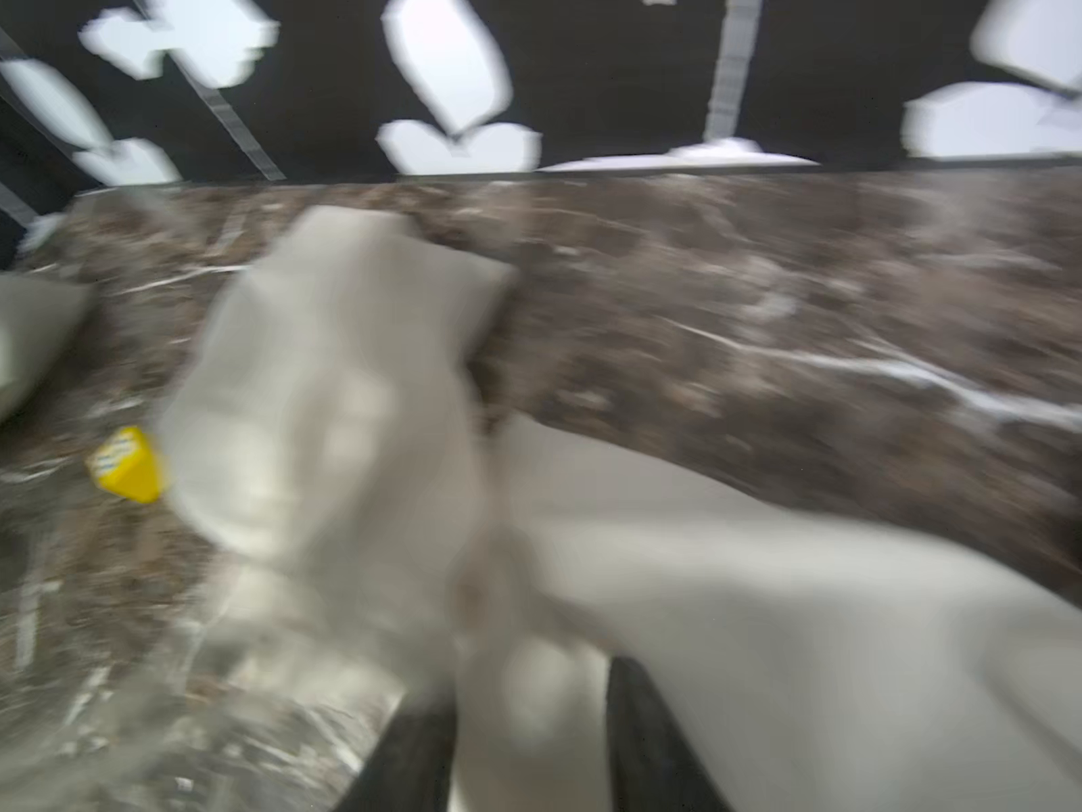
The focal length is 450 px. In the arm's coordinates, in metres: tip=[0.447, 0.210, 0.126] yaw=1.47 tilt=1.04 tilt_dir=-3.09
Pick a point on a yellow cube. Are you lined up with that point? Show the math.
Yellow cube: at (123, 463)
Spot straight below the gripper: (596, 700)
Error right in the image ~ -0.271 m
Error up in the image ~ 0.114 m
Image right, in the arm's axes = (cos(yaw), sin(yaw)) = (cos(1.47), sin(1.47)) = (0.101, 0.995)
Image up, in the arm's axes = (-sin(yaw), cos(yaw)) = (-0.995, 0.101)
Move = error right * image right + error up * image up = -0.271 * (0.101, 0.995) + 0.114 * (-0.995, 0.101) = (-0.141, -0.258) m
New position = tip + move = (0.447, 0.210) + (-0.141, -0.258) = (0.306, -0.048) m
Distance to move = sqrt((-0.141)**2 + (-0.258)**2) = 0.294 m
Lined up (within 0.02 m)? 0.294 >= 0.02, so no
